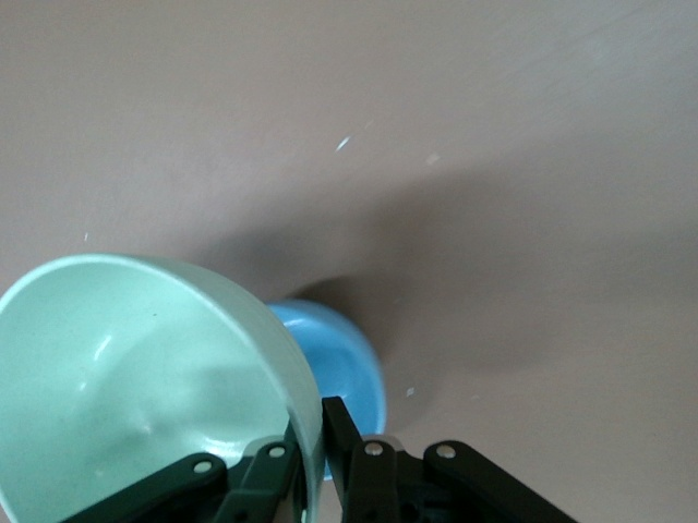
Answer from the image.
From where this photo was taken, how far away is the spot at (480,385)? 28.5 centimetres.
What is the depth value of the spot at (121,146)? 29.9 centimetres.
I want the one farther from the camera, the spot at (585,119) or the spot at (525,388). The spot at (525,388).
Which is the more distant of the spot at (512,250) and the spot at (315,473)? The spot at (512,250).
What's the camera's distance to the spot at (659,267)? 23.7 centimetres.
